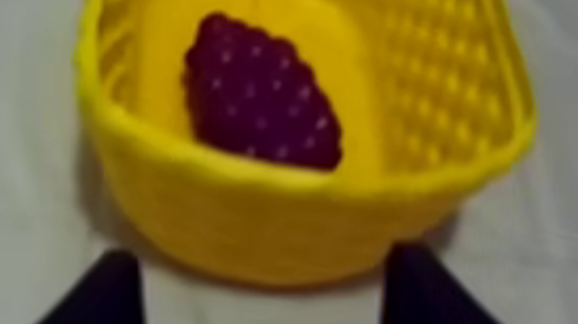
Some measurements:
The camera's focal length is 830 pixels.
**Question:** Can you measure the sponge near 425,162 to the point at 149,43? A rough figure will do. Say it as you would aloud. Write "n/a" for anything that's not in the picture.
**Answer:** n/a

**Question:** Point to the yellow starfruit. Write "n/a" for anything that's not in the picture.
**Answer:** n/a

